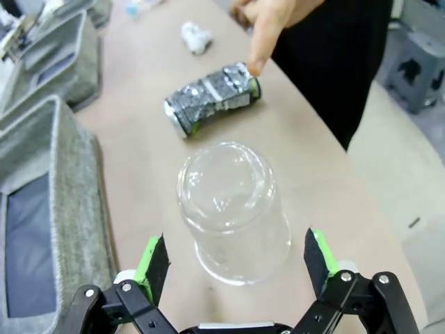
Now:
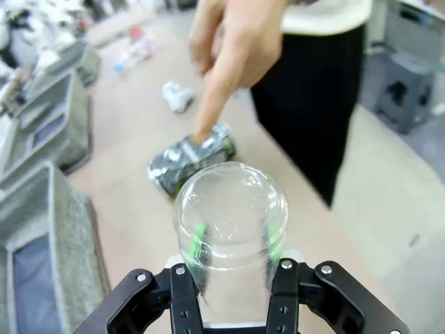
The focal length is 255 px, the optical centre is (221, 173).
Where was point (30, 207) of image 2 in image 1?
[30, 145]
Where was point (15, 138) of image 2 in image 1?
[18, 79]
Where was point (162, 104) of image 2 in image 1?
[179, 44]
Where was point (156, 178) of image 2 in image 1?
[175, 114]
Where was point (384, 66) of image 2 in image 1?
[399, 44]
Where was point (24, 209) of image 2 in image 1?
[23, 148]
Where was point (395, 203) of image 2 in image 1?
[398, 180]
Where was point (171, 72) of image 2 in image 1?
[189, 16]
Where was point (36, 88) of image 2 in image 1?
[43, 30]
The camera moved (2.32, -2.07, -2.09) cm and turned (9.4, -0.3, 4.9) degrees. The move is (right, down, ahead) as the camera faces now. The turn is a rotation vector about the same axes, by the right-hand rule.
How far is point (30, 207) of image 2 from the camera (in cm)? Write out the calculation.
In image 1: (30, 145)
Lens distortion: too large to triangulate
Estimated depth ≈ 32.9 cm
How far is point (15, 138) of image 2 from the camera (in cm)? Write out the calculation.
In image 1: (18, 79)
Lens distortion: too large to triangulate
Estimated depth ≈ 47.6 cm
